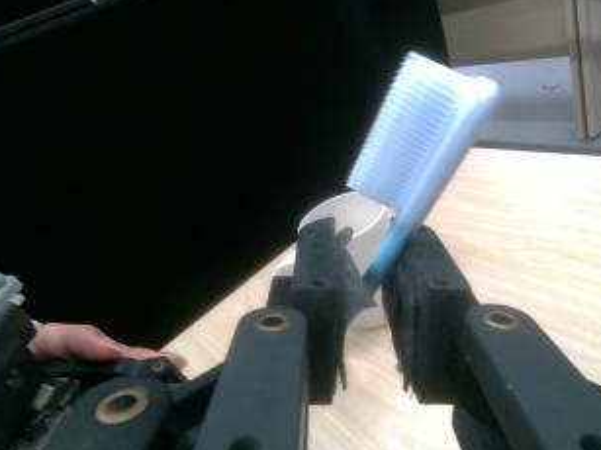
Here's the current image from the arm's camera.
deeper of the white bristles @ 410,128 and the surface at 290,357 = white bristles @ 410,128
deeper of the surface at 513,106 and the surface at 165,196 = surface at 513,106
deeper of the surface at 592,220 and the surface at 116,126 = surface at 116,126
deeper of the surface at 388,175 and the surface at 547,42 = surface at 547,42
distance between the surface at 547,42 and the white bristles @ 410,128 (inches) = 71.8
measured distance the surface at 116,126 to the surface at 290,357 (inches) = 37.5
